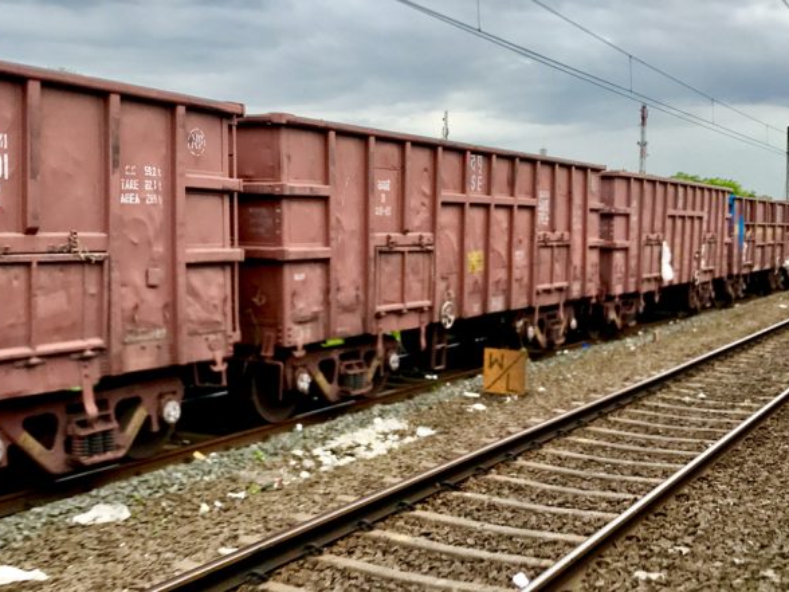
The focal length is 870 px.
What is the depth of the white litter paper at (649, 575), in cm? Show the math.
Endpoints: (632, 575), (665, 576)
Physical size ≈ 20.5 cm
Apparent size = sqrt((665 - 632)^2 + (576 - 575)^2) = 33 px
Distance = focal length * physical size / apparent size = 870 * 20.5 / 33 = 540.5 cm
